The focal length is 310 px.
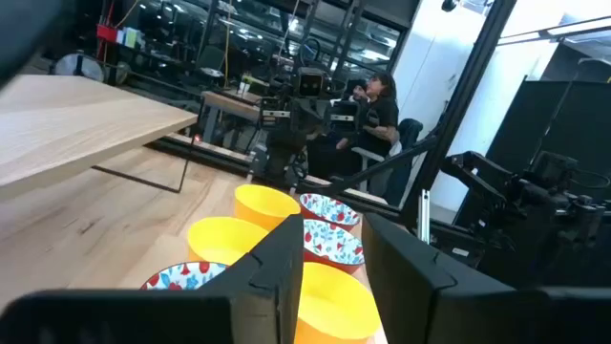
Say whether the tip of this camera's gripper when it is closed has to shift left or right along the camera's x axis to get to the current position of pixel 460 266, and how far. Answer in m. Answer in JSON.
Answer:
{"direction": "right", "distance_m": 0.024}

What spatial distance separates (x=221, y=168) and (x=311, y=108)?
307 mm

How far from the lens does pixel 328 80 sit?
578mm

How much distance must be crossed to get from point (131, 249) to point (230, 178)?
0.352m

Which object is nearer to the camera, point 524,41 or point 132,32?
point 524,41

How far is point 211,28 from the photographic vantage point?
12.201 ft

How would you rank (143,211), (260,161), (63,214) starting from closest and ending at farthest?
(63,214) → (143,211) → (260,161)

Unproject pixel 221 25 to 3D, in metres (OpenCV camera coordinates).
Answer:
(-1.036, -1.807, 3.715)

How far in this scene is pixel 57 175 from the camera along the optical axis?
0.698 feet

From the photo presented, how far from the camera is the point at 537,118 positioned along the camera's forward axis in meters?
2.315

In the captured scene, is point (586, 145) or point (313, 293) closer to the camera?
point (313, 293)

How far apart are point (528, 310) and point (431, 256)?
0.114ft

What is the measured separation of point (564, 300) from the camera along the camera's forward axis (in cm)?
3.5

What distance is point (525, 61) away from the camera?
3014 millimetres

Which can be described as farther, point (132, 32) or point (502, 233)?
point (132, 32)

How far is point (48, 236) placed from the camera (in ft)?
1.142

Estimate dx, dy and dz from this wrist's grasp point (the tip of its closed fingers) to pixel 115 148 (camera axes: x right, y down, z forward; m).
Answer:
(-0.185, -0.043, 0.169)

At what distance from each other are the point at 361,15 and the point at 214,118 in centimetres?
266.3

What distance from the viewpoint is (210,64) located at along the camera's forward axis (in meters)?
3.810

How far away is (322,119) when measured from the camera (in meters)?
0.542

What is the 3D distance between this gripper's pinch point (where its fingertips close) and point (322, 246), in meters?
0.405

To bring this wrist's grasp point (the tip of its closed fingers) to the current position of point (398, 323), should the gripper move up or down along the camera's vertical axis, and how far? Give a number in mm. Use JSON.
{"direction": "down", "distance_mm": 18}

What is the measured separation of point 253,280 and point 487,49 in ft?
2.590

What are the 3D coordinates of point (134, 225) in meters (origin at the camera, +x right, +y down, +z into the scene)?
(-0.238, 0.070, 0.421)

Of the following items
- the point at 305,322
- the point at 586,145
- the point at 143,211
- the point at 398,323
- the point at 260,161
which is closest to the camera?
the point at 398,323

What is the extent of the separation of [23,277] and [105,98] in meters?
0.240

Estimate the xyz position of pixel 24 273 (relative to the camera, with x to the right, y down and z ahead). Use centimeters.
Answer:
(-27.2, 9.5, 29.4)
